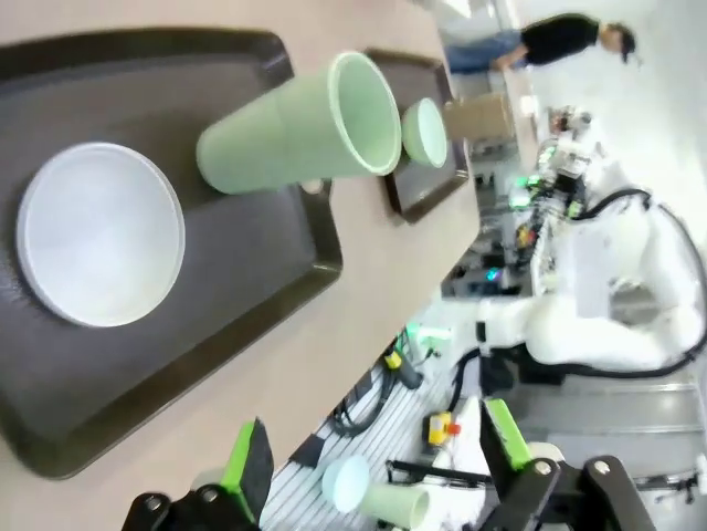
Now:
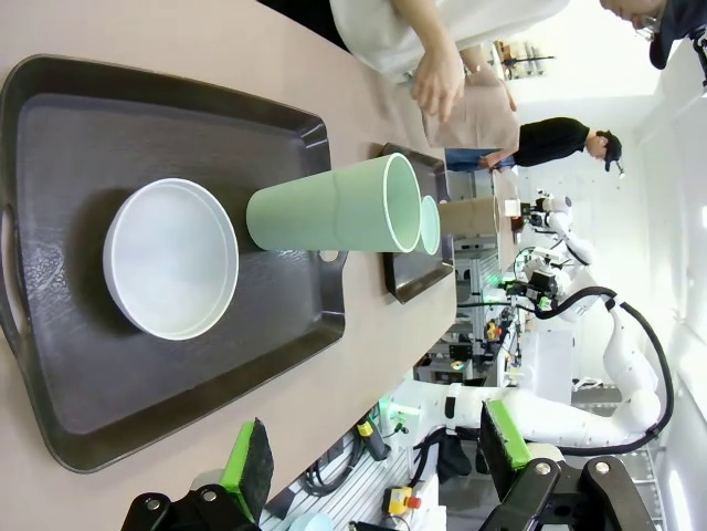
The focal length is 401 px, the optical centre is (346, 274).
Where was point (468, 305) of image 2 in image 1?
[495, 212]
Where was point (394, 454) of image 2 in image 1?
[430, 378]
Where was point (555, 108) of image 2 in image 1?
[561, 2]
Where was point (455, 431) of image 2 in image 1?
[490, 353]
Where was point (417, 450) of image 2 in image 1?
[454, 371]
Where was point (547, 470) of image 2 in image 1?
on the gripper
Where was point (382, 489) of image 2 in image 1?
[421, 417]
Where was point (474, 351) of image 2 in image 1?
[506, 260]
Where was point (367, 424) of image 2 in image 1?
[394, 354]
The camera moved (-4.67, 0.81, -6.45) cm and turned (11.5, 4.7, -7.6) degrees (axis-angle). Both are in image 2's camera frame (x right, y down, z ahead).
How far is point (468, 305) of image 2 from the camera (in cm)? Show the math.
In image 1: (495, 212)
Lens distortion: too large to triangulate
Depth: about 249.2 cm
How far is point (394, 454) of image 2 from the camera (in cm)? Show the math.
In image 1: (430, 378)
Lens distortion: too large to triangulate
Depth: about 110.4 cm
